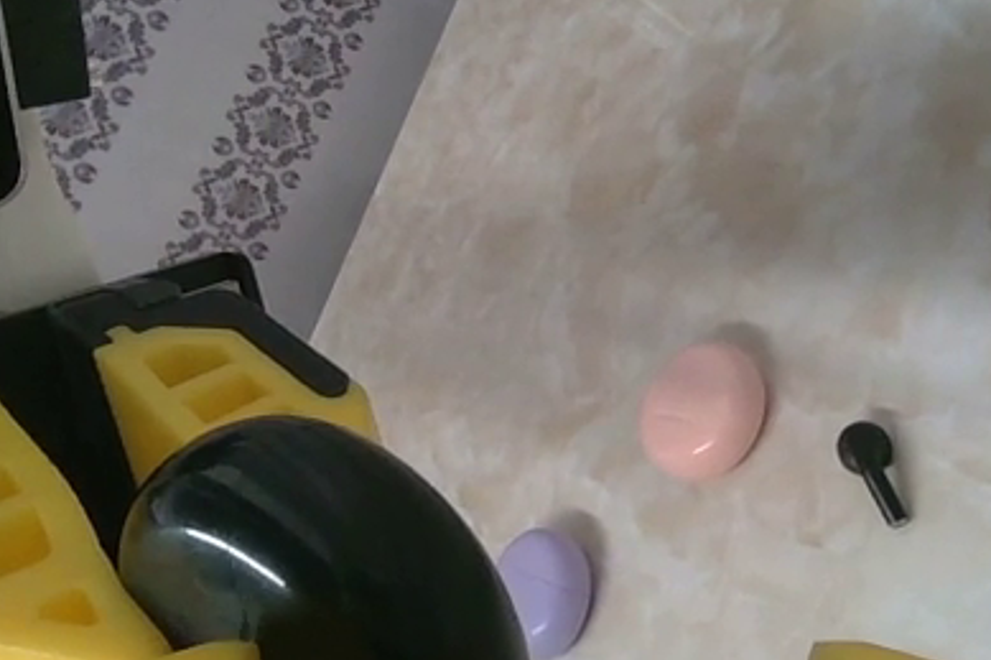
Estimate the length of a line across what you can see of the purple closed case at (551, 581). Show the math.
True size ≈ 4.4 cm
Edge pixels: (532, 531), (575, 643)
Apparent size = √((575 - 532)² + (643 - 531)²) = 120 px
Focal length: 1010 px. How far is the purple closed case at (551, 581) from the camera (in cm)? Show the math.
Distance from the camera = focal length · true size / apparent size = 1010 · 4.4 / 120 = 37.0 cm
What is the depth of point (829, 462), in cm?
30.8
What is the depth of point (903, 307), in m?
0.308
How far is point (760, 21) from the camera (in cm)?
42.6
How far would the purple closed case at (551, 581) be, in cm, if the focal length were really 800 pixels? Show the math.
Distance from the camera = focal length · true size / apparent size = 800 · 4.4 / 120 = 29.3 cm
